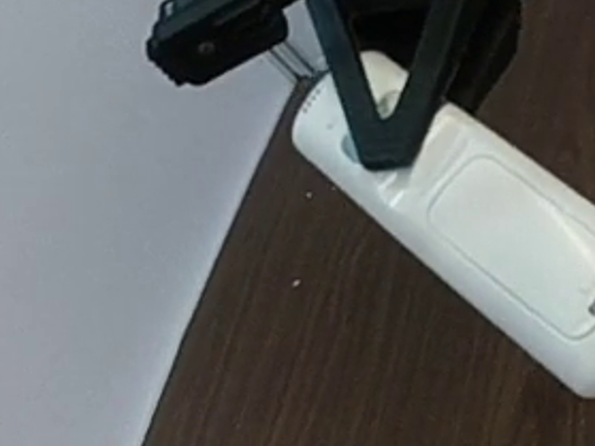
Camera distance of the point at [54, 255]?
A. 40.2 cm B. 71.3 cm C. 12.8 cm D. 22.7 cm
B.

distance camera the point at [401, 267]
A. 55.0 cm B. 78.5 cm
A.

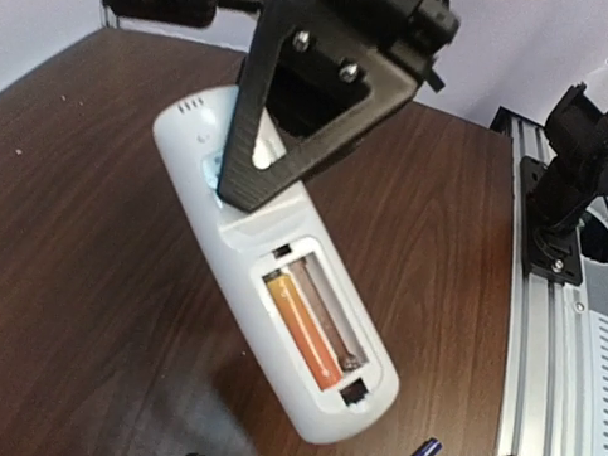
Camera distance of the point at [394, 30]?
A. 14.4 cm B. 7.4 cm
A.

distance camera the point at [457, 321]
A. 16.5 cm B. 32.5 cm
B.

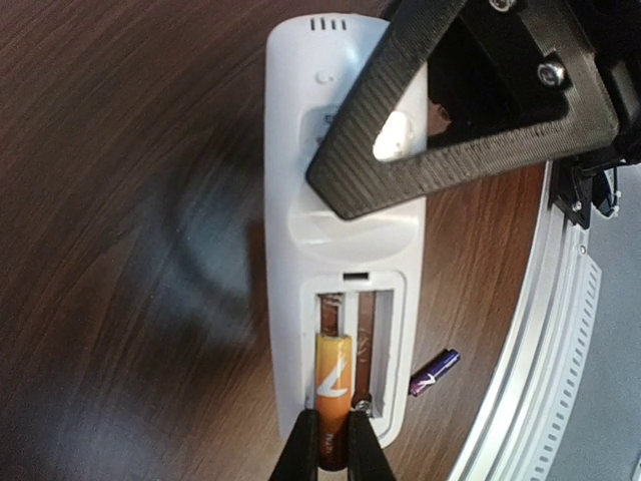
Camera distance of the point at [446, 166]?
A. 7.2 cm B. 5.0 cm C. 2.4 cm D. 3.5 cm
A.

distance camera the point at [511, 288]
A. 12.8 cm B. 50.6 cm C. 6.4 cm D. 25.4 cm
D.

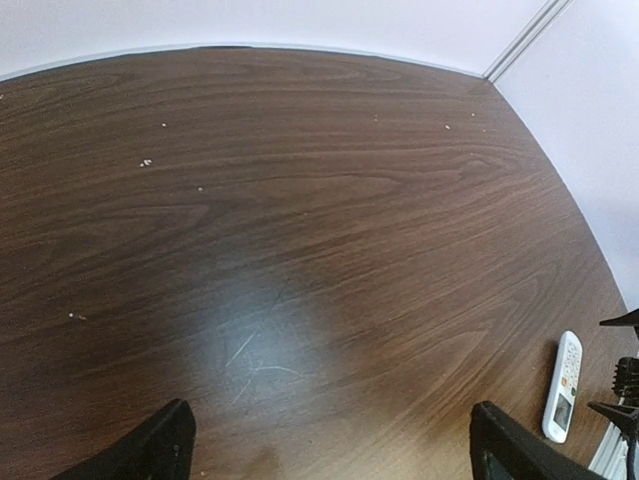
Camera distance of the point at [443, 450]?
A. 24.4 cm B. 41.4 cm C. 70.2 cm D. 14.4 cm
A.

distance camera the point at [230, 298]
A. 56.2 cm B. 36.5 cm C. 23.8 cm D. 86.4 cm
C.

